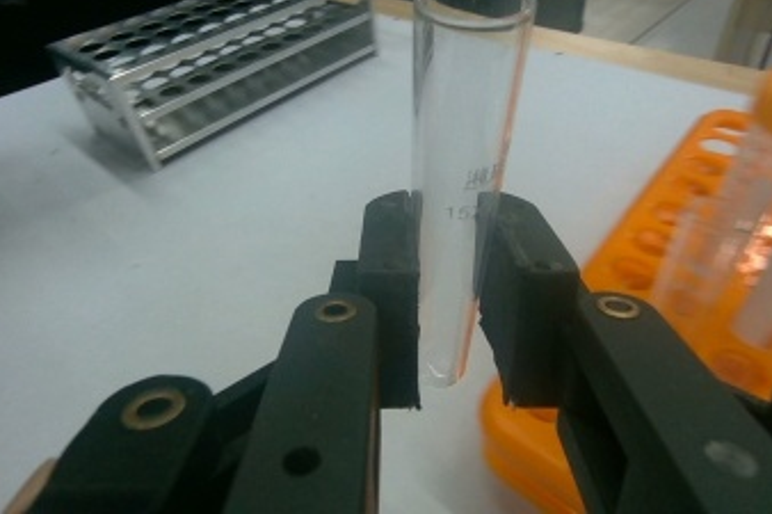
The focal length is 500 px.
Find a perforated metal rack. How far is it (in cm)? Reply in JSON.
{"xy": [183, 67], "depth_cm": 35.9}
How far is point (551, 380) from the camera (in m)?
0.08
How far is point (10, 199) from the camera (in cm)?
34.8
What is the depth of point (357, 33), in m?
0.46
